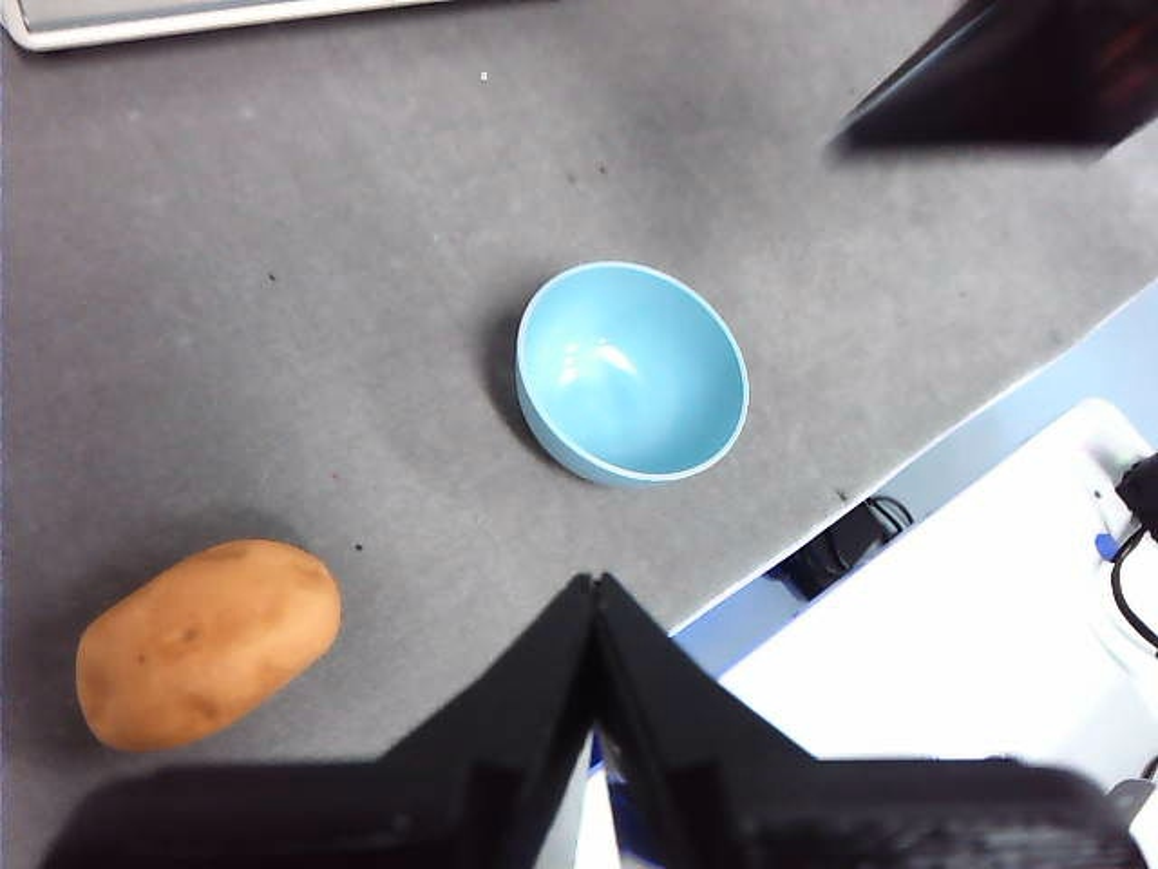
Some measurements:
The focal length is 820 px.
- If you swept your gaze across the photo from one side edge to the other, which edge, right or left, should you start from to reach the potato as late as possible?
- right
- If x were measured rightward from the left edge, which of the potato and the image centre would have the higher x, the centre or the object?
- the centre
